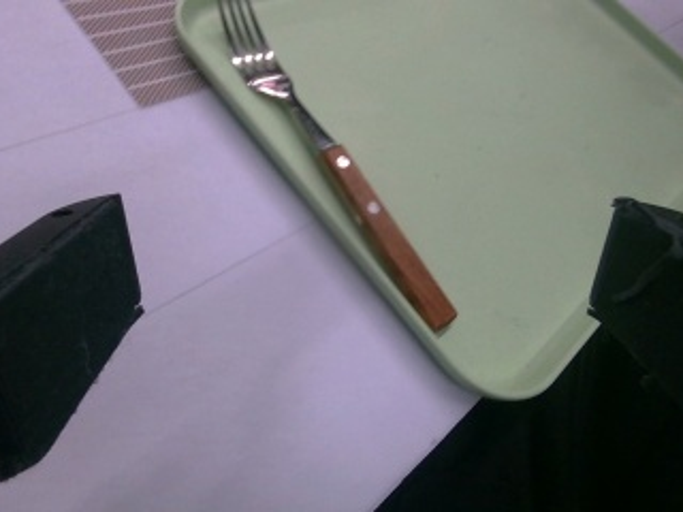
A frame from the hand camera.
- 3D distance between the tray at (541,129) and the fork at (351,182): 0.159 m.
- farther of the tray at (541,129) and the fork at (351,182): The tray.
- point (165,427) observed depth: 0.157 m.
